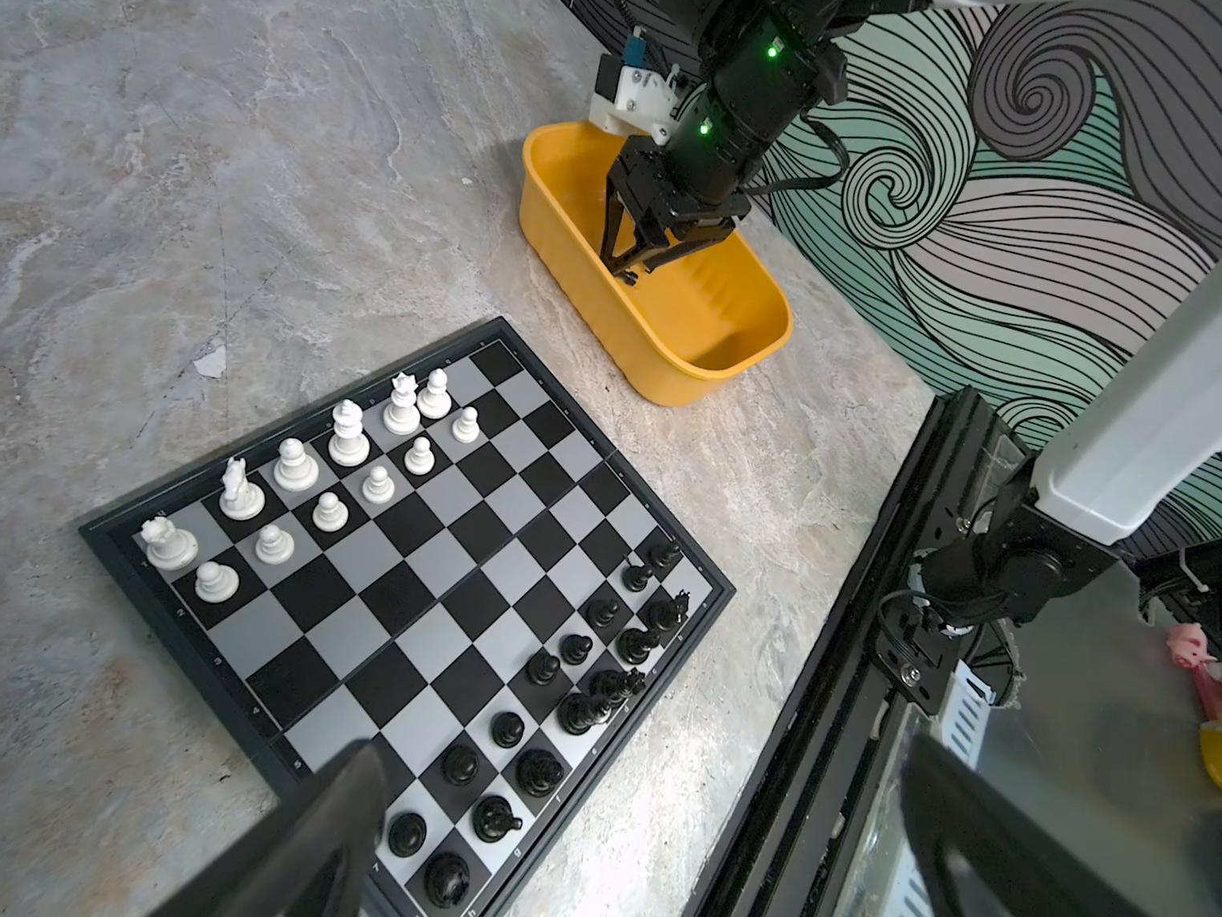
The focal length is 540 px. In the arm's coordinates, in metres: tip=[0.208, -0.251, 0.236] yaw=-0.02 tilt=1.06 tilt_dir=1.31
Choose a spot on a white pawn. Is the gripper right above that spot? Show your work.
White pawn: pixel (298, 466)
Spot straight below the gripper: (467, 787)
Offset right in the image ≈ -0.108 m
Offset up in the image ≈ 0.136 m
Image right, in the arm's axes = (cos(yaw), sin(yaw)) = (cos(-0.02), sin(-0.02)) = (1.000, -0.020)
Image up, in the arm's axes = (-sin(yaw), cos(yaw)) = (0.020, 1.000)
Move = offset right · image right + offset up · image up = -0.108 · (1.000, -0.020) + 0.136 · (0.020, 1.000) = (-0.105, 0.138) m
New position = tip + move = (0.208, -0.251) + (-0.105, 0.138) = (0.103, -0.113) m
Length of the move = √((-0.105)² + 0.138²) = 0.173 m
Lined up (within 0.02 m)? 0.173 ≥ 0.02, so no
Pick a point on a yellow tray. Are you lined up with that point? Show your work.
Yellow tray: pixel (687, 326)
Spot straight below the gripper: (467, 787)
Offset right in the image ≈ 0.148 m
Offset up in the image ≈ 0.345 m
Image right, in the arm's axes = (cos(yaw), sin(yaw)) = (cos(-0.02), sin(-0.02)) = (1.000, -0.020)
Image up, in the arm's axes = (-sin(yaw), cos(yaw)) = (0.020, 1.000)
Move = offset right · image right + offset up · image up = 0.148 · (1.000, -0.020) + 0.345 · (0.020, 1.000) = (0.155, 0.342) m
New position = tip + move = (0.208, -0.251) + (0.155, 0.342) = (0.363, 0.091) m
Length of the move = √(0.155² + 0.342²) = 0.375 m
Lined up (within 0.02 m)? 0.375 ≥ 0.02, so no
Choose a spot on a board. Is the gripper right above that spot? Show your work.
Board: pixel (378, 639)
Spot straight below the gripper: (467, 787)
Offset right in the image ≈ -0.052 m
Offset up in the image ≈ 0.060 m
Image right, in the arm's axes = (cos(yaw), sin(yaw)) = (cos(-0.02), sin(-0.02)) = (1.000, -0.020)
Image up, in the arm's axes = (-sin(yaw), cos(yaw)) = (0.020, 1.000)
Move = offset right · image right + offset up · image up = -0.052 · (1.000, -0.020) + 0.060 · (0.020, 1.000) = (-0.051, 0.061) m
New position = tip + move = (0.208, -0.251) + (-0.051, 0.061) = (0.157, -0.190) m
Length of the move = √((-0.051)² + 0.061²) = 0.080 m
Lined up (within 0.02 m)? 0.080 ≥ 0.02, so no
